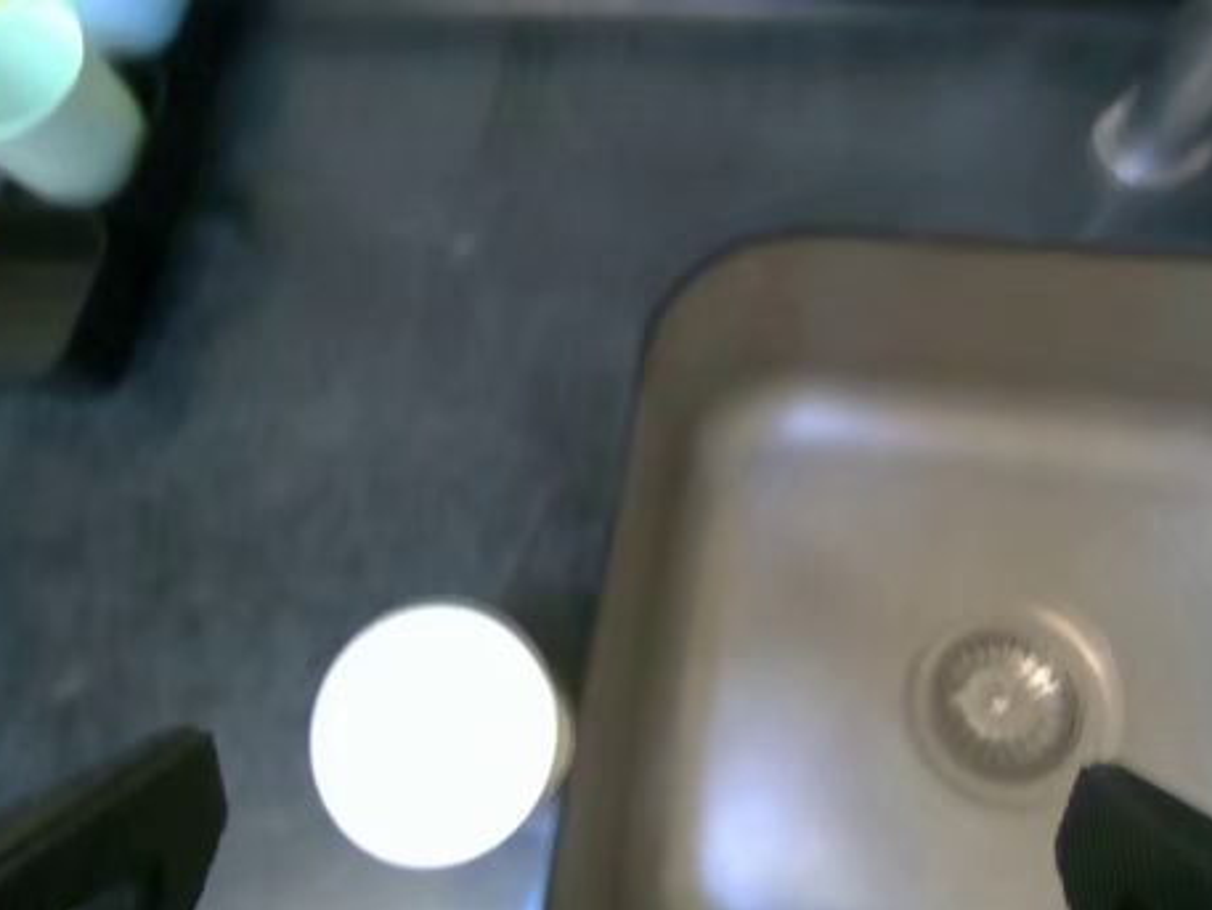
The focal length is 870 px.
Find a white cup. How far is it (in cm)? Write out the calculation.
Position in the image: (436, 736)
Opposite edges: (341, 828), (528, 640)
Span in pixels = sqrt((528 - 341)**2 + (828 - 640)**2) = 265 px
Actual span ~ 7.4 cm
Depth = focal length * actual span / span in pixels = 870 * 7.4 / 265 = 24.3 cm
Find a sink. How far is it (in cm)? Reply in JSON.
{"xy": [857, 505], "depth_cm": 37.5}
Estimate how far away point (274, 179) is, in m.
0.430
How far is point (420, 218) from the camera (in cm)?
41.5
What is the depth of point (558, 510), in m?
0.365
